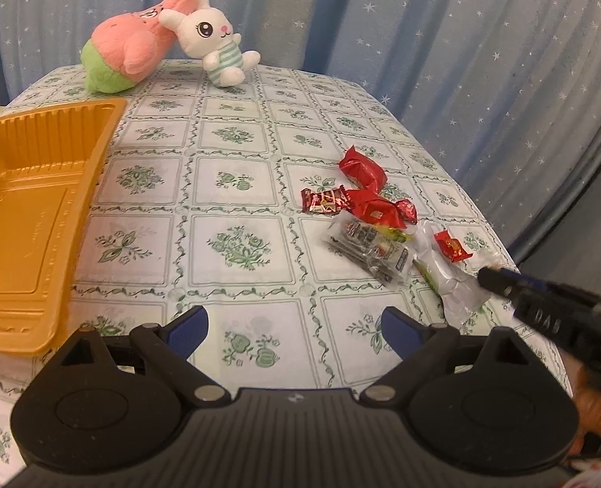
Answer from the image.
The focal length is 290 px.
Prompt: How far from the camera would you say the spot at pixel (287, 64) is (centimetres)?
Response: 61.5 centimetres

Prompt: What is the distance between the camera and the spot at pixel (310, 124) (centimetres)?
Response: 41.4 centimetres

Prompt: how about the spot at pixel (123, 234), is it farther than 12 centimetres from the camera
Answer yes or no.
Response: Yes

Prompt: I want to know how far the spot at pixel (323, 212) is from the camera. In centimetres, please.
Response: 29.5 centimetres

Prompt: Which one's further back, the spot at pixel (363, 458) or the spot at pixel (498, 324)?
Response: The spot at pixel (498, 324)

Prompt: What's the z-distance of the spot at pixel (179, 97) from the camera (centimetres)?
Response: 38.9 centimetres

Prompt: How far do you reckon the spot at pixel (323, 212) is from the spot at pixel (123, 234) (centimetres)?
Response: 19.3 centimetres

